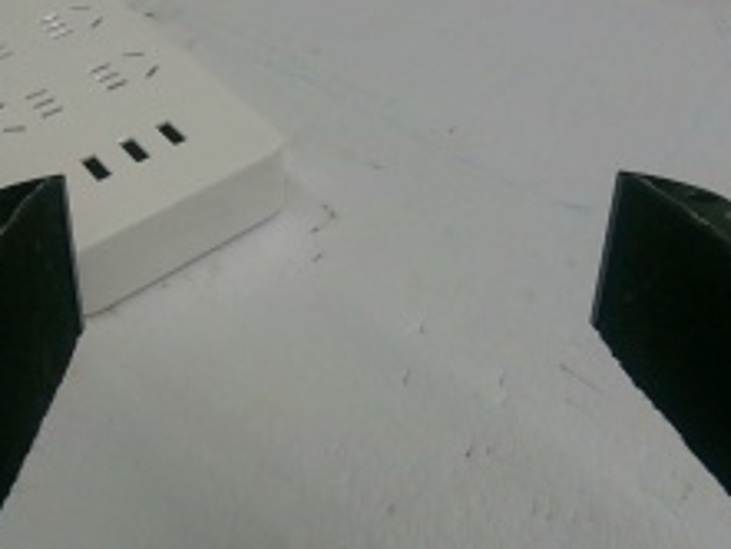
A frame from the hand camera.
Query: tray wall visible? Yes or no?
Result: no
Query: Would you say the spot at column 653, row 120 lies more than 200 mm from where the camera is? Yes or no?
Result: yes
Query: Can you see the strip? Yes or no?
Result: yes
